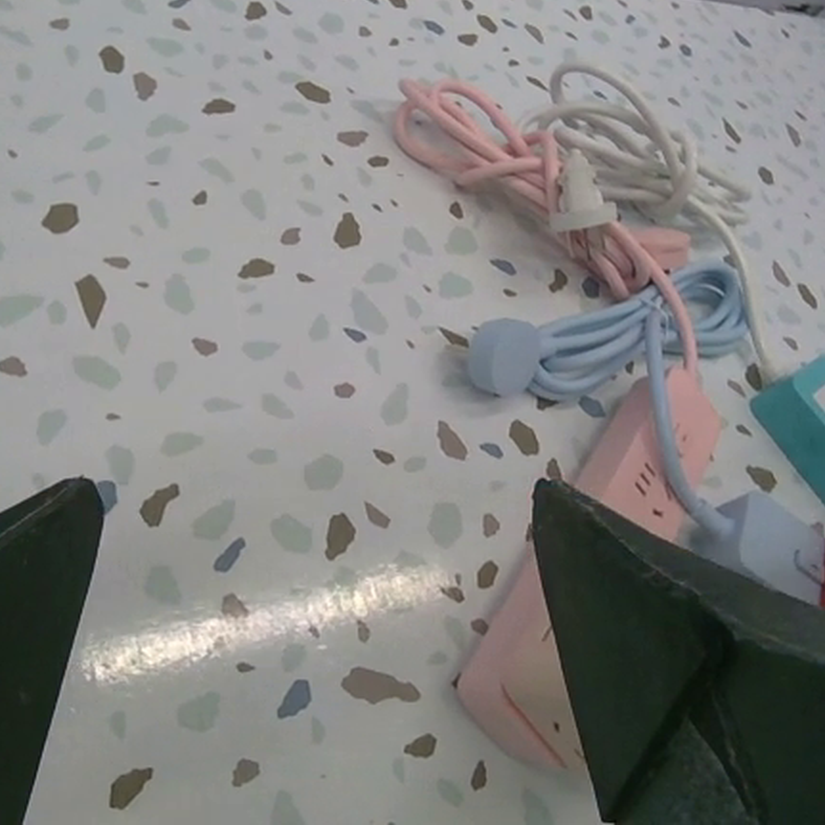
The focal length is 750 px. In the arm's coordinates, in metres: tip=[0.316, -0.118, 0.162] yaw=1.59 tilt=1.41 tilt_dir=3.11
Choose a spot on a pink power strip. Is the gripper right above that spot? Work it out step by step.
Pink power strip: pixel (510, 686)
Going straight down, the gripper lands at: (204, 647)
Error right in the image ≈ 0.112 m
Error up in the image ≈ -0.010 m
Image right, in the arm's axes = (cos(yaw), sin(yaw)) = (cos(1.59), sin(1.59)) = (-0.019, 1.000)
Image up, in the arm's axes = (-sin(yaw), cos(yaw)) = (-1.000, -0.019)
Move = error right · image right + error up · image up = 0.112 · (-0.019, 1.000) + (-0.010) · (-1.000, -0.019) = (0.008, 0.112) m
Goal = tip + move = (0.316, -0.118) + (0.008, 0.112) = (0.324, -0.006) m
Length of the move = √(0.008² + 0.112²) = 0.112 m
Lined up (within 0.02 m)? 0.112 ≥ 0.02, so no
